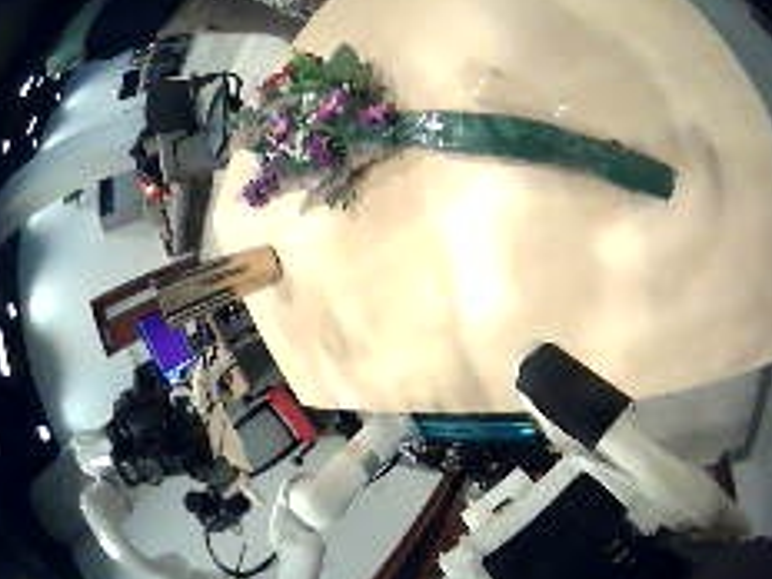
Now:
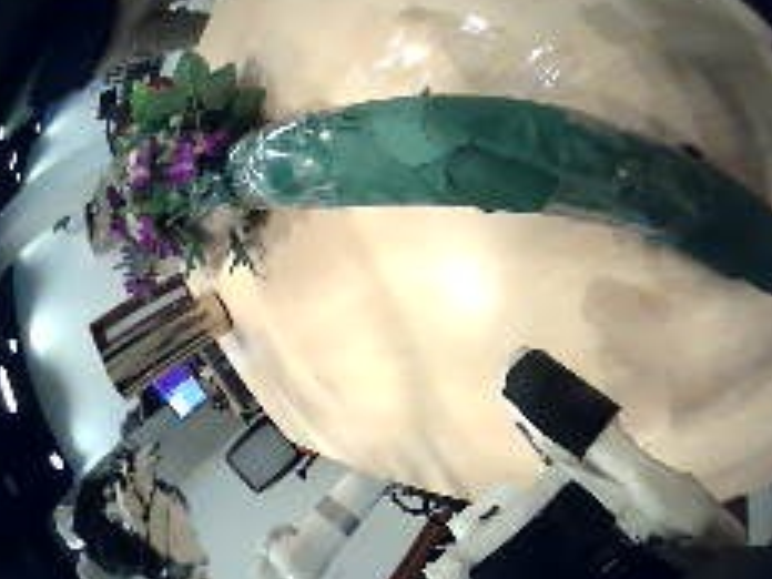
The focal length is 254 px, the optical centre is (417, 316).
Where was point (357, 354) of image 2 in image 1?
[424, 272]
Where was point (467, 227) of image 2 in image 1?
[515, 179]
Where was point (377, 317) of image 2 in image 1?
[449, 238]
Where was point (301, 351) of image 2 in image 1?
[364, 283]
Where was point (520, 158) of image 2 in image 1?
[547, 141]
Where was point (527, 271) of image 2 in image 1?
[545, 201]
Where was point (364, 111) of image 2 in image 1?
[491, 116]
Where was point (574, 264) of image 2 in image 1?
[568, 197]
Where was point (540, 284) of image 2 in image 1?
[552, 208]
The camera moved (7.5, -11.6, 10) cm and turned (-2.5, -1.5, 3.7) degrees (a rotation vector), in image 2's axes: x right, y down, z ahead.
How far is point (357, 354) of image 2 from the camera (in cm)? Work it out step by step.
Match in image 1: (424, 272)
Lens distortion: small
Without the rotation = (424, 272) rotated by (2.5, 1.5, -3.7) degrees = (428, 260)
Parallax in y = 260 - 354 = -94 px
Pixels from centre = 260 - 316 = -56 px
Depth = (focal length * move down - pixels from centre * move ahead) / parallax = (254 * (-11.6) - (-56) * 10) / (-94) = (-2946.4 - (-560)) / (-94) = -2386.4 / (-94) = 25.4 cm
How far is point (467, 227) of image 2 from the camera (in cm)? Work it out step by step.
Match in image 1: (515, 179)
Lens distortion: too large to triangulate
Depth by eye ~ 13.3 cm
